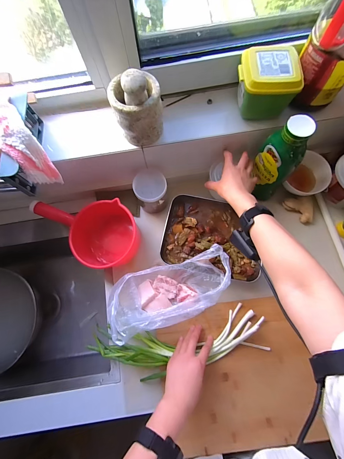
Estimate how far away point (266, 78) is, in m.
0.43
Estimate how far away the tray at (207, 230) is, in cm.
58.3
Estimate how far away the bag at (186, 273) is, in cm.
50.6
